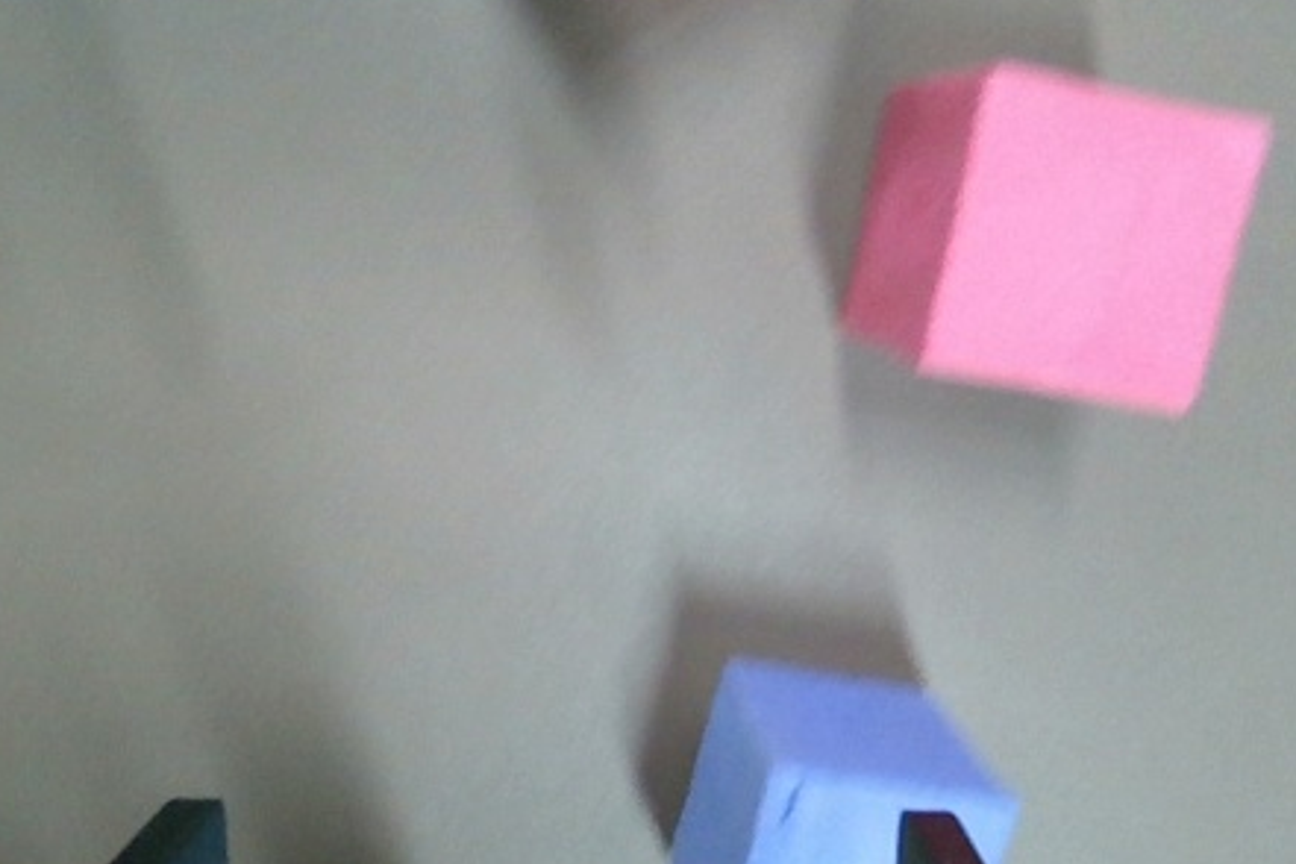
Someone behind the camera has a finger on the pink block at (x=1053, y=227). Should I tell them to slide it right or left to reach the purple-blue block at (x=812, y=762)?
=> Left
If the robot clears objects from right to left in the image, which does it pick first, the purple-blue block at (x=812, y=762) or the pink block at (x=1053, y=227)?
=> The pink block
